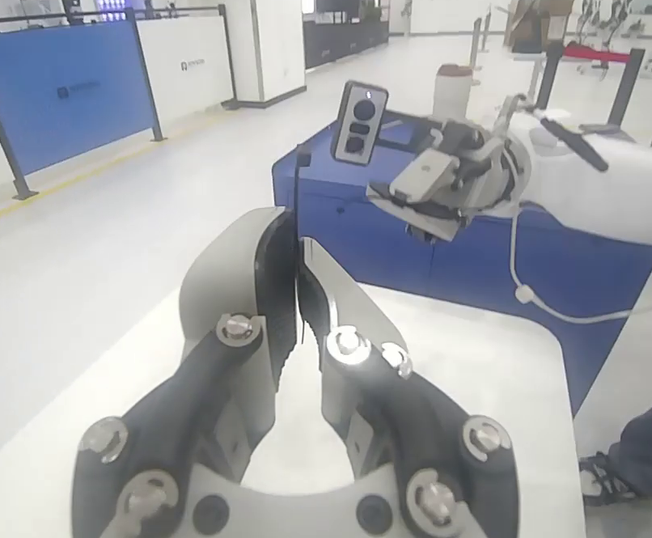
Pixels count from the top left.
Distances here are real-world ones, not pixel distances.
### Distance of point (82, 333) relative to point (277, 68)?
12.7 feet

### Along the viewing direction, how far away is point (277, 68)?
14.3 feet

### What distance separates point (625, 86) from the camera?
5.8 feet

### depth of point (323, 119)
13.0 feet

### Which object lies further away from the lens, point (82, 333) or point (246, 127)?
Point (246, 127)

